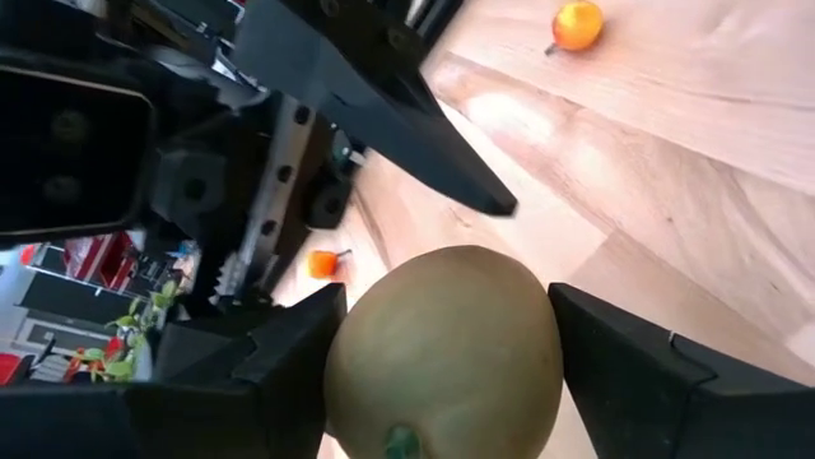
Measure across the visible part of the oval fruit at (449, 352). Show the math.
Actual span ≈ 4.8 cm
Endpoints: (330, 352), (560, 352)
Span in the image = 560 - 330 = 230 px
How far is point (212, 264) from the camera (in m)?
0.14
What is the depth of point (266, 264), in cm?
15.0
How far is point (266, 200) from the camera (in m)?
0.14
